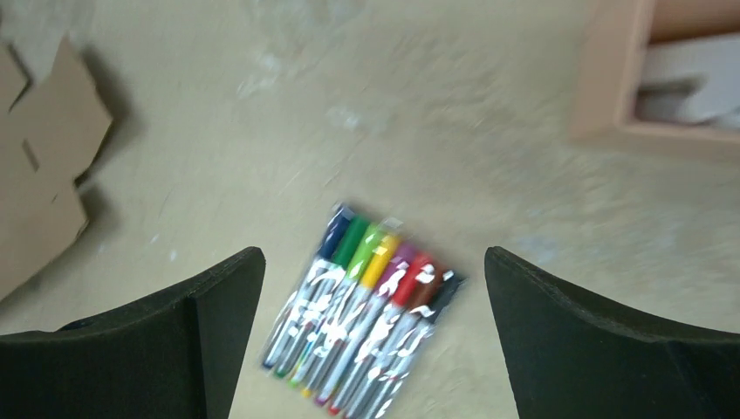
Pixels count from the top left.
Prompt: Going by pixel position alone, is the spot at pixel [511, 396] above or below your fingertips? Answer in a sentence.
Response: In the shot, the spot at pixel [511, 396] is below the fingertips.

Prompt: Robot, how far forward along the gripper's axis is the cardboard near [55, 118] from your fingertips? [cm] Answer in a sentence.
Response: The remaining forward travel before the fingers are even with the cardboard near [55, 118] is 18.5cm.

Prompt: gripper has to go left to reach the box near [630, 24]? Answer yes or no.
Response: no

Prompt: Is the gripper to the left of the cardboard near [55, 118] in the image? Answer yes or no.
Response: no

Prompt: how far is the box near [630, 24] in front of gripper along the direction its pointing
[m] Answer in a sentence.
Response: For the fingertips to be even with the box near [630, 24], the arm must advance 0.077m.

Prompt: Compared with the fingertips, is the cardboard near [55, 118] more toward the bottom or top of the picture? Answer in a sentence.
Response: The cardboard near [55, 118] is closer to the top edge than the fingertips.

